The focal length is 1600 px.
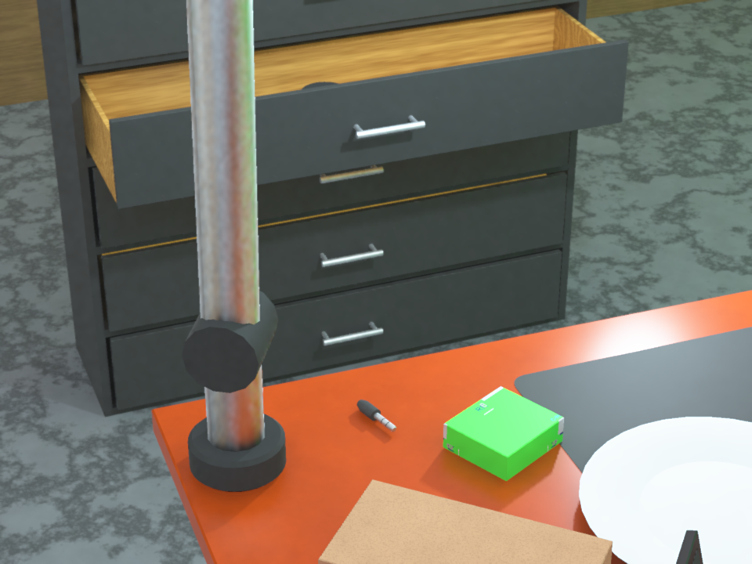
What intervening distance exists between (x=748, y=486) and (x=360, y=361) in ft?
5.125

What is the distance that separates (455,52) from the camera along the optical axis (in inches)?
110.76

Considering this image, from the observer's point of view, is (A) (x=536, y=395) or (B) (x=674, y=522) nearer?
(B) (x=674, y=522)

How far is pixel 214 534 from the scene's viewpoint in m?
1.429

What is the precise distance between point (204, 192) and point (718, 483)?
0.549m

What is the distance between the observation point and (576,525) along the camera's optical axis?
1.440 meters

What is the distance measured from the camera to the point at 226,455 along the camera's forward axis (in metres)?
1.472

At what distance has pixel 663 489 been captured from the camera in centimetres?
147.6

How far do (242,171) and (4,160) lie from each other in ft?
8.274

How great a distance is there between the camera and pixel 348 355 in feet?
9.722

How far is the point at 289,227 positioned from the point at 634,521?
143.7cm

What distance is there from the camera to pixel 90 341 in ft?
9.321

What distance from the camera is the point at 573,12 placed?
2821 millimetres

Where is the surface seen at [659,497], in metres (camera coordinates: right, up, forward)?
(0.260, -0.198, 1.466)

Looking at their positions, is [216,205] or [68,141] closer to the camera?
[216,205]

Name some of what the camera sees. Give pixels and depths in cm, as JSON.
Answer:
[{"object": "box", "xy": [503, 433], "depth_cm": 151.0}]

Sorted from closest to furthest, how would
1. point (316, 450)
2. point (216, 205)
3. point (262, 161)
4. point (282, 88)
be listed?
point (216, 205)
point (316, 450)
point (262, 161)
point (282, 88)

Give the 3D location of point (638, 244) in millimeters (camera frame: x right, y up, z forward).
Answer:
(554, 79, 3384)
